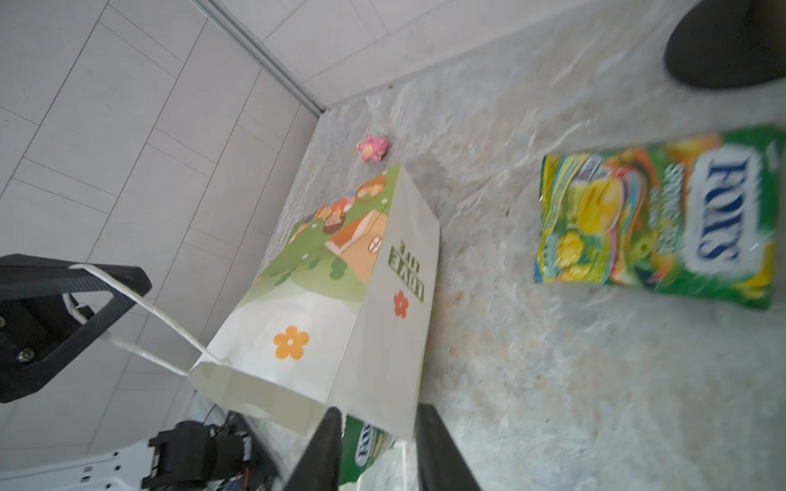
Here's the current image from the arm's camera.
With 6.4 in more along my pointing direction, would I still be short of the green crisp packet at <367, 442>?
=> No.
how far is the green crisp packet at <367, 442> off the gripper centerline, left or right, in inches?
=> Something like 0.5 in left.
